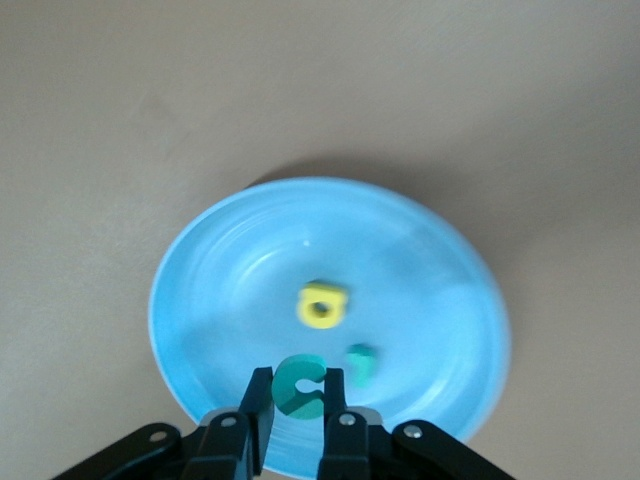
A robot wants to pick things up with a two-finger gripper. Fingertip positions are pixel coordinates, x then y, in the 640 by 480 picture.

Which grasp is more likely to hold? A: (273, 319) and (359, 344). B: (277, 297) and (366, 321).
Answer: B

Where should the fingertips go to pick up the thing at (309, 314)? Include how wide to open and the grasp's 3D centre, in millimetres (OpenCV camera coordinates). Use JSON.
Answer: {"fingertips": [[282, 300], [363, 310]], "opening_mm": 46, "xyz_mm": [0, 34, 219]}

